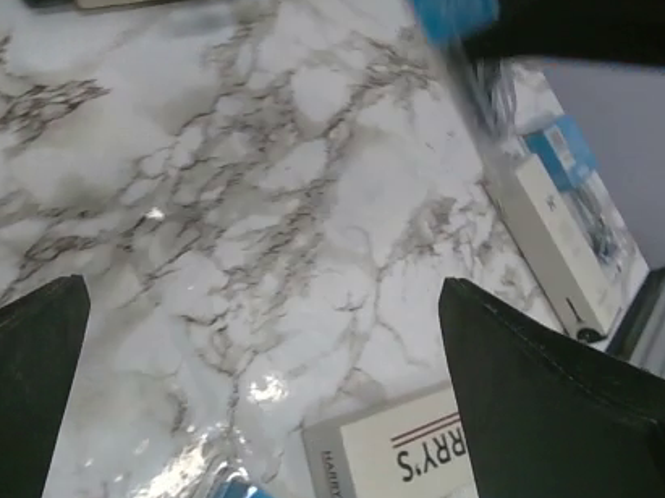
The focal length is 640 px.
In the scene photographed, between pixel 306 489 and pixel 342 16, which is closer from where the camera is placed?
pixel 306 489

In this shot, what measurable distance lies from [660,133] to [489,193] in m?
0.318

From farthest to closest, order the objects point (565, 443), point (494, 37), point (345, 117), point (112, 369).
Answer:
1. point (345, 117)
2. point (112, 369)
3. point (494, 37)
4. point (565, 443)

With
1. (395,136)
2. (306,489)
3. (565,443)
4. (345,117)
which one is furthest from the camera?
(395,136)

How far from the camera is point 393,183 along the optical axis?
1.618ft

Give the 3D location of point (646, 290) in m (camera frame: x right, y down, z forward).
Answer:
(0.358, 0.046, 0.751)

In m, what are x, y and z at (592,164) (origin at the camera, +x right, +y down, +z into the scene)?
(0.282, -0.093, 0.703)

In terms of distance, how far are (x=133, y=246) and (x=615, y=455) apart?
0.288 m

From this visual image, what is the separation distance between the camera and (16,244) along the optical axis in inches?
11.27

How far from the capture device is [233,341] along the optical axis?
35.2cm

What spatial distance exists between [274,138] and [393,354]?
0.167m

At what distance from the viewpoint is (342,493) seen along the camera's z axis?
344mm

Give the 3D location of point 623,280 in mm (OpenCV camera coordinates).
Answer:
(316, 33, 712)

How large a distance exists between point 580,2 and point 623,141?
64.1 centimetres

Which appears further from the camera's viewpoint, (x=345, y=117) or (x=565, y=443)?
(x=345, y=117)

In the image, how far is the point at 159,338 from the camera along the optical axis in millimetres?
323

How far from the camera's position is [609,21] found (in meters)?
0.217

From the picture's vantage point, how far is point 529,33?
0.222m

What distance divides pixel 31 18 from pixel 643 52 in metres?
0.294

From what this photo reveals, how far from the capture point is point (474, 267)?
0.532 meters

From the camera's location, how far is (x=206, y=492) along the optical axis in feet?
1.037

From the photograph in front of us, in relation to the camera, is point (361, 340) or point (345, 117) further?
point (345, 117)

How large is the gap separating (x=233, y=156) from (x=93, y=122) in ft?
0.300
